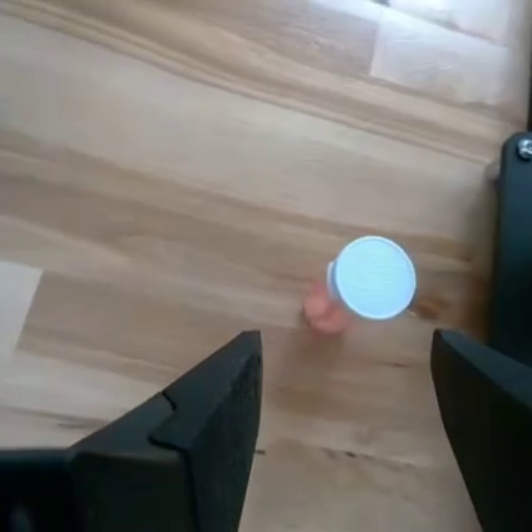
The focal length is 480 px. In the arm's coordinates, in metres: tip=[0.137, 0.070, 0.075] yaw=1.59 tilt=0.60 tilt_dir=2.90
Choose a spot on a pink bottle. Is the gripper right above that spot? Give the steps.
Pink bottle: pixel (364, 290)
Going straight down, the gripper lands at: (294, 359)
Offset right in the picture ≈ 0.012 m
Offset up in the picture ≈ 0.020 m
Picture right, in the arm's axes = (cos(yaw), sin(yaw)) = (cos(1.59), sin(1.59)) = (-0.019, 1.000)
Picture up, in the arm's axes = (-sin(yaw), cos(yaw)) = (-1.000, -0.019)
Move = offset right · picture right + offset up · picture up = 0.012 · (-0.019, 1.000) + 0.020 · (-1.000, -0.019) = (-0.020, 0.012) m
Target = tip + move = (0.137, 0.070) + (-0.020, 0.012) = (0.117, 0.082) m
Distance to move = √((-0.020)² + 0.012²) = 0.023 m
Lined up (within 0.02 m)? 0.023 ≥ 0.02, so no
